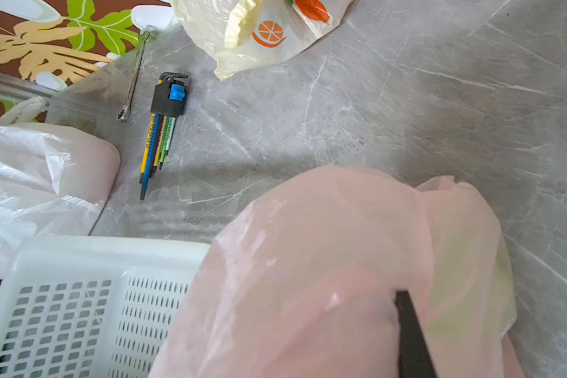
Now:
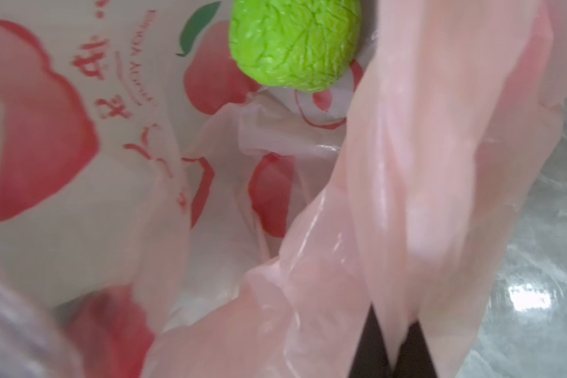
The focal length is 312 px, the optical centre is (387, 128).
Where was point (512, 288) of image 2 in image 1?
out of view
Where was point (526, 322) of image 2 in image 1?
out of view
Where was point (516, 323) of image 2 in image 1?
out of view
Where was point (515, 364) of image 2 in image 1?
out of view
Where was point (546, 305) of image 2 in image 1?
out of view
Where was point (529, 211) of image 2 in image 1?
out of view
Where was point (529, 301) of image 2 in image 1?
out of view
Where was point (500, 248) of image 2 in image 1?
out of view
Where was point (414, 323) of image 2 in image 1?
on the gripper
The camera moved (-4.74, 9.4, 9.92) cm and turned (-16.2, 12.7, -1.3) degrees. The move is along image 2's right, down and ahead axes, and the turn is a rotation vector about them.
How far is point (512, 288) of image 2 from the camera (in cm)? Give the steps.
Match in image 1: out of view, so can't triangulate
Depth by eye ≈ 17.5 cm
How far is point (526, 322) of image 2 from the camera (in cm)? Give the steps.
Match in image 1: out of view, so can't triangulate
Depth by eye ≈ 17.3 cm
